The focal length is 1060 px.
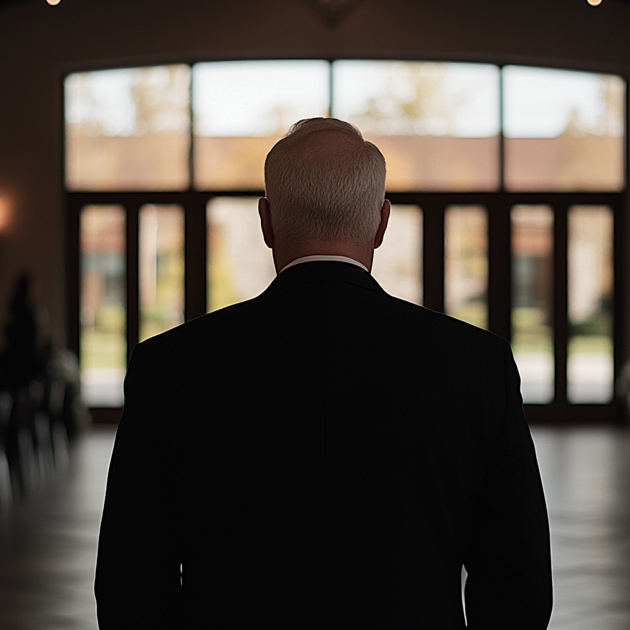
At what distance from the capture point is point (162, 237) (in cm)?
1337

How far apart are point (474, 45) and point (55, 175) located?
17.7ft

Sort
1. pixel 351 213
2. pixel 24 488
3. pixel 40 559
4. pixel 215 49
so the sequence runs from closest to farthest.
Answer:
pixel 351 213 → pixel 40 559 → pixel 24 488 → pixel 215 49

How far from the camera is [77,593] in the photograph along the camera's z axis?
5.37 metres

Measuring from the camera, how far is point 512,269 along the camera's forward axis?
1349 cm

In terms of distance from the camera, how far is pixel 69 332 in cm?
1339

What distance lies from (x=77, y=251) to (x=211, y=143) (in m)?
2.15

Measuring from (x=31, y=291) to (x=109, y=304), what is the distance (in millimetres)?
1114

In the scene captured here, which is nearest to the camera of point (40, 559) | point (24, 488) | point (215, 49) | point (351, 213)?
point (351, 213)

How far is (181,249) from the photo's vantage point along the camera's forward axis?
13.4 m

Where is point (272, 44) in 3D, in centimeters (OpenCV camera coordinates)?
(-52, -331, 1306)

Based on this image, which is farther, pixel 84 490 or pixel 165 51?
pixel 165 51

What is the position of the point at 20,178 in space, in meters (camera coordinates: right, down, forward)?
(-3.60, -1.66, 13.07)

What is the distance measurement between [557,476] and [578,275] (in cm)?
497

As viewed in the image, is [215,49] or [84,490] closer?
[84,490]

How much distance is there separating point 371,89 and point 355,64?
371mm

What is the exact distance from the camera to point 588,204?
43.9 feet

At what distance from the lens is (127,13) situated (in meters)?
13.2

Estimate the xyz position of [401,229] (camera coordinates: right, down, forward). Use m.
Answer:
(1.10, -1.08, 13.49)

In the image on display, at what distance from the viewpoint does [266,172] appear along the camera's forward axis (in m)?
1.47

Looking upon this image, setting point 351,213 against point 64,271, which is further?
point 64,271

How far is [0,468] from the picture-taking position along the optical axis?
8.81 m

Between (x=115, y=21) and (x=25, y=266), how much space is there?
321 cm
